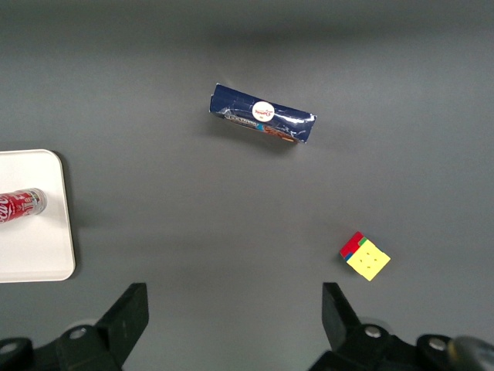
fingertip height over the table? 422 mm.
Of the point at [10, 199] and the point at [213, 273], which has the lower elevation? The point at [213, 273].
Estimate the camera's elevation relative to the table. 569 mm.
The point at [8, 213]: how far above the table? 89 mm.
